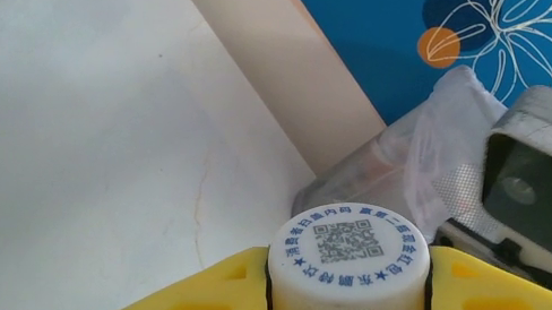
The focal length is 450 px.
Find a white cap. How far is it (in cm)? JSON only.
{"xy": [348, 265], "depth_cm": 7.7}
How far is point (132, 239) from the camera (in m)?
0.355
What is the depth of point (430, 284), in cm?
7.5
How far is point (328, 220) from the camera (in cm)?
9.1
